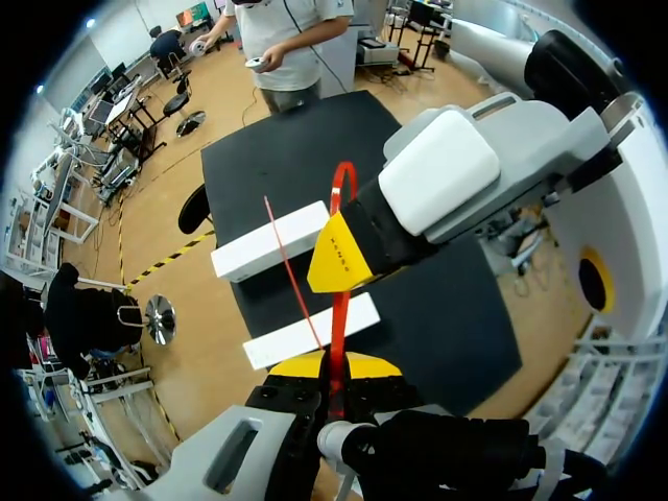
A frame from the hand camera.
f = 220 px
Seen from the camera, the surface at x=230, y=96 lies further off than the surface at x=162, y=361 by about 53 centimeters.
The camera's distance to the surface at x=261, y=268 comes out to 52 centimeters.
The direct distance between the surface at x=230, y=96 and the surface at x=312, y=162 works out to 213 centimeters.
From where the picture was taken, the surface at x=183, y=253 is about 133 centimeters away.
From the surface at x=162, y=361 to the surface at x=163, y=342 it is 17 centimeters.
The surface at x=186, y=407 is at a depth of 109 centimeters.
